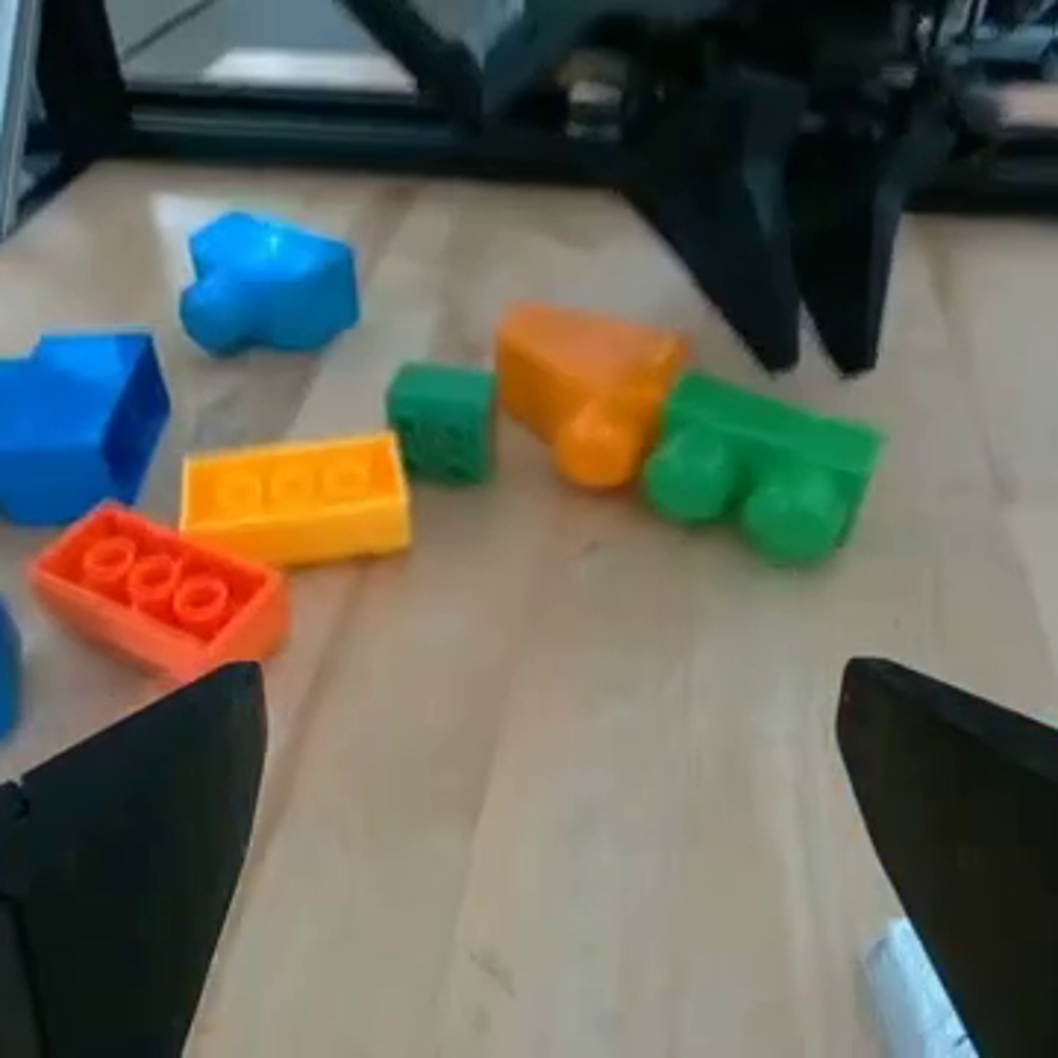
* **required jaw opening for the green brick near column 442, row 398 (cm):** 3.2
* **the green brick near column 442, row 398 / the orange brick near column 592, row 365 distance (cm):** 4.9
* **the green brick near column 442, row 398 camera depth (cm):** 29.1
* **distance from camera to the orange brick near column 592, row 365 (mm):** 300
